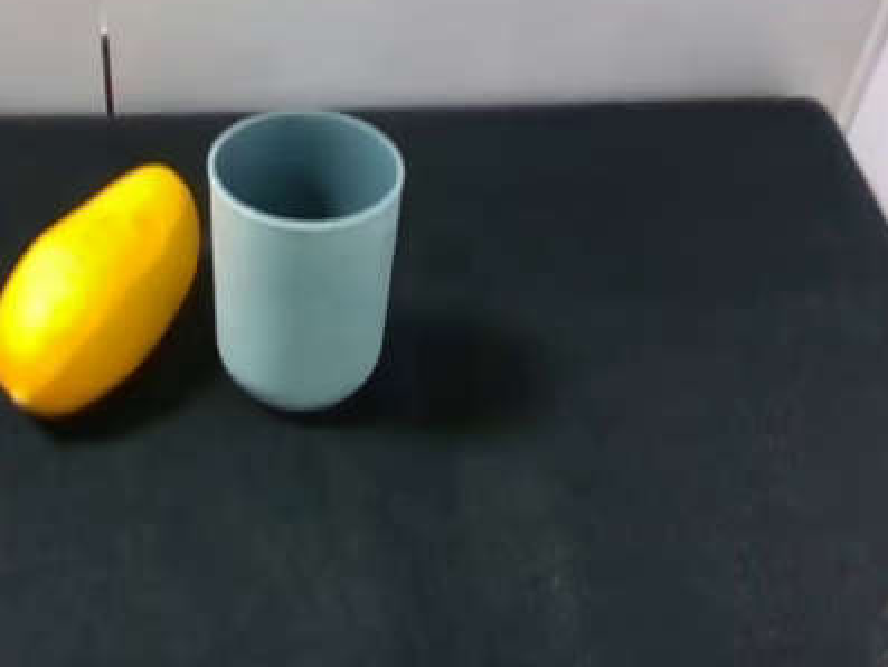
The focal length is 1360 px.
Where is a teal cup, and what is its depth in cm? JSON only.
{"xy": [305, 260], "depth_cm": 47.8}
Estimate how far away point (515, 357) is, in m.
0.575
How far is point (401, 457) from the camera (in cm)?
53.0
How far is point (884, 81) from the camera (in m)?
0.700
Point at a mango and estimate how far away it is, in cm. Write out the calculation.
Position in the image: (99, 287)
Endpoints: (41, 233), (153, 346)
Apparent span = √((153 − 41)² + (346 − 233)²) = 159 px
Actual span ≈ 6.2 cm
Depth = focal length × actual span ÷ apparent span = 1360 × 6.2 ÷ 159 = 53.0 cm
